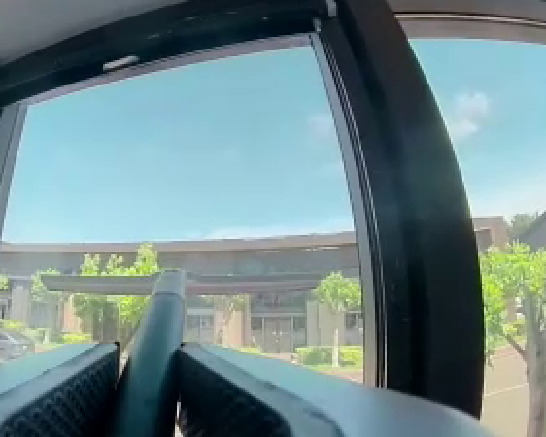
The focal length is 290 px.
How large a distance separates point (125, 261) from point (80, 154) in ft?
0.98

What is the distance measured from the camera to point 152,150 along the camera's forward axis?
57.4cm

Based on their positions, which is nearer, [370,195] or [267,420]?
[267,420]

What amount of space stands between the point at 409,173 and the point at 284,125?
0.835ft

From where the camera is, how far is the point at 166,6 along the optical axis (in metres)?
0.55

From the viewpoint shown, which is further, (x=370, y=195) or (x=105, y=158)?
(x=105, y=158)

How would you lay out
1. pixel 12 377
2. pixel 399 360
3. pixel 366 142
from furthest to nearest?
pixel 366 142, pixel 399 360, pixel 12 377

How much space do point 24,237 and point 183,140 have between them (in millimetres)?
455

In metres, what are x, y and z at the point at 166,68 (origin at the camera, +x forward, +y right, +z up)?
(0.612, -0.230, 0.357)

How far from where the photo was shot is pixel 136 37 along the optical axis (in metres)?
0.48

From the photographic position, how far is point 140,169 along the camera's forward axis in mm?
565

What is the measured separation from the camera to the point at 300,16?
1.661 ft

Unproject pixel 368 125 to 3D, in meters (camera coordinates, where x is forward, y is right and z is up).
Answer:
(0.458, 0.149, 0.136)

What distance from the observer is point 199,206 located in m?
0.55

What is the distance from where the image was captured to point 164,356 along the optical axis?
0.10 meters

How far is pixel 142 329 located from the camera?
0.11 m

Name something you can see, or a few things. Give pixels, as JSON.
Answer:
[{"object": "squeegee", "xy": [140, 408]}]

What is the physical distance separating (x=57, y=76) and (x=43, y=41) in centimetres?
18.1
